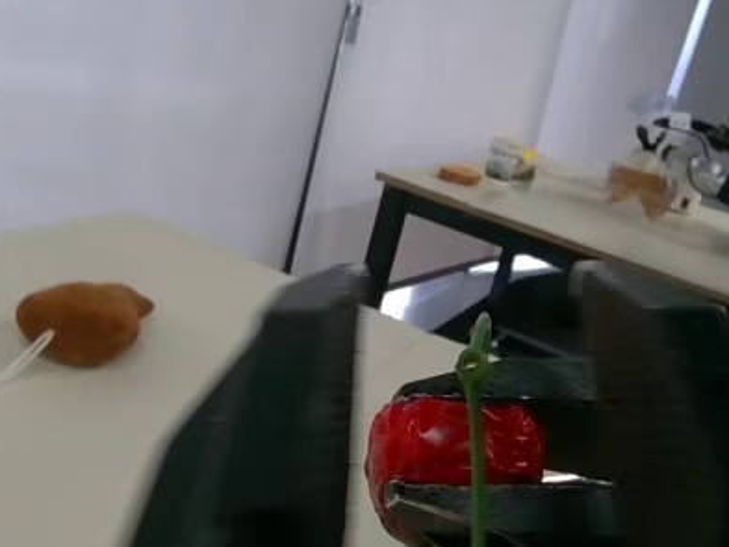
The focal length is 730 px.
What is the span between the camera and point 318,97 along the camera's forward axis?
1287 mm

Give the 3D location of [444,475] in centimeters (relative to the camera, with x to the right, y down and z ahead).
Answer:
(1.2, 2.9, 10.6)

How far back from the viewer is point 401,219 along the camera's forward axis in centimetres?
136.0

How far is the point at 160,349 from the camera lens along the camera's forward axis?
1.842 ft

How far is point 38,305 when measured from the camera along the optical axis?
1.628 feet

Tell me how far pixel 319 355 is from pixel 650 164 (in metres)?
1.585

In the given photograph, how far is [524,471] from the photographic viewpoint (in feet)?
0.356

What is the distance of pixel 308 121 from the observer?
129.1cm

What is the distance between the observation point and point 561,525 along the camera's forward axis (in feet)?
0.340

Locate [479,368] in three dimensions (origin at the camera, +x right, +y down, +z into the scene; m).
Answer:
(0.017, 0.014, 0.108)

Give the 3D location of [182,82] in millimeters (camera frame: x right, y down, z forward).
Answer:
(-249, -263, 1000)

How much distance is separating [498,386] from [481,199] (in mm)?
1277

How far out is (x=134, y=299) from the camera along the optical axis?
1.860ft

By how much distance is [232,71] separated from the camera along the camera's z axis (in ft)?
3.546
